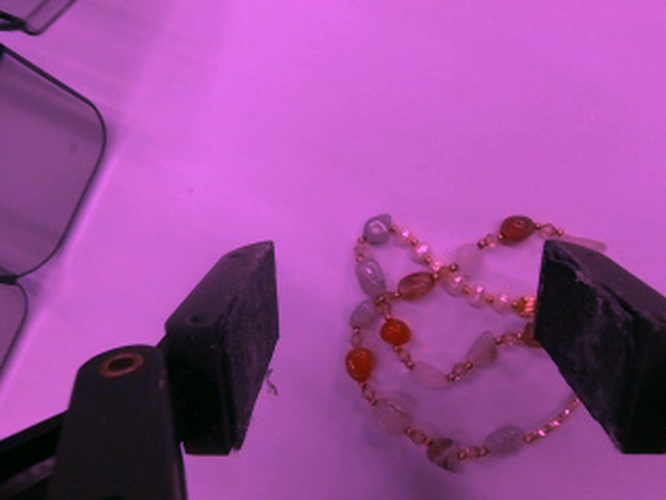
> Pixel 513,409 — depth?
12.1 cm
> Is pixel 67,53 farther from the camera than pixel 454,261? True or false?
True
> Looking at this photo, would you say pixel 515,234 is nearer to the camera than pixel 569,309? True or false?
False
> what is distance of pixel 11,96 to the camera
17.0 cm
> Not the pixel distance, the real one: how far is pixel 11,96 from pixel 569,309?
19.3 cm
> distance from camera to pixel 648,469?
11.1 cm
